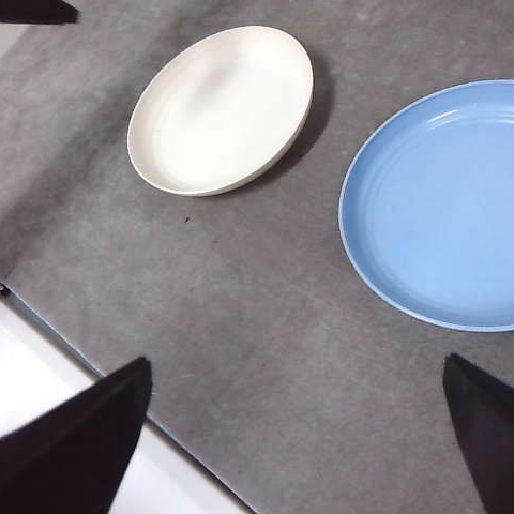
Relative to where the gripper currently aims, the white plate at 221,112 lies 79 mm left and 29 mm up.
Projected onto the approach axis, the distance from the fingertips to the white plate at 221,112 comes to 412 mm.
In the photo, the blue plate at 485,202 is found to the right of the gripper.
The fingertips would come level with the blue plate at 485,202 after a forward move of 240 mm.
